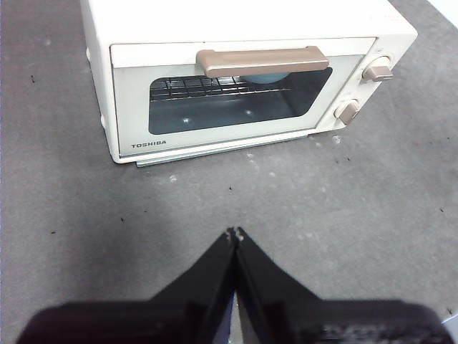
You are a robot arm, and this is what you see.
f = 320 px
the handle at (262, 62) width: 2.4 cm.
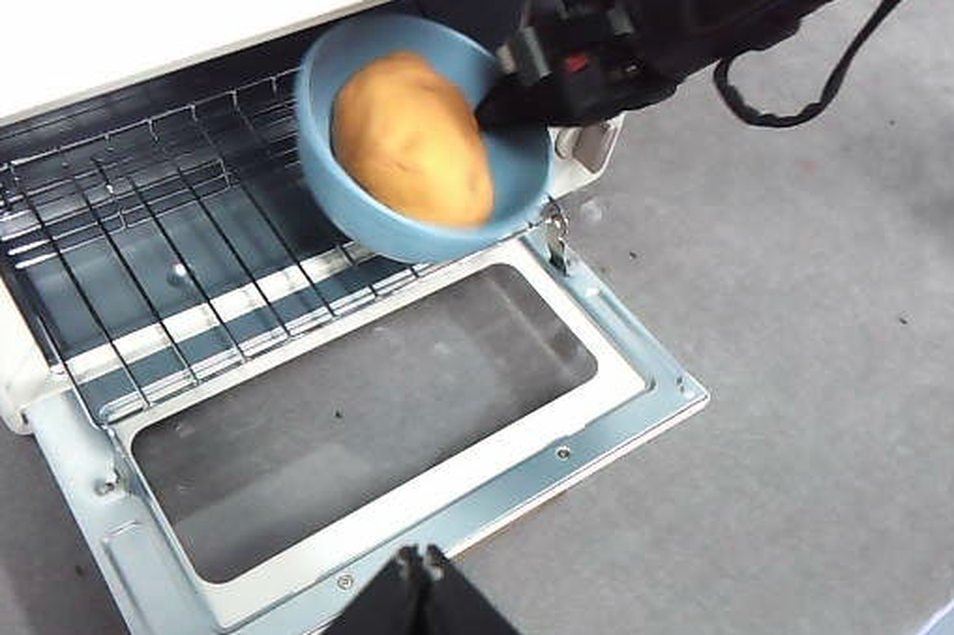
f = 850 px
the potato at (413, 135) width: 9.2 cm.
